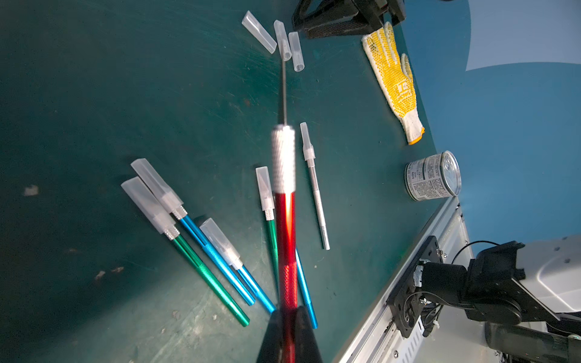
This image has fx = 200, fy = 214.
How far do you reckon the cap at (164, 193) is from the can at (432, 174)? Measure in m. approximately 0.386 metres
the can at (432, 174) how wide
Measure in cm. approximately 9.1 centimetres
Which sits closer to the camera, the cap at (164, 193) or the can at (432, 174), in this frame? the cap
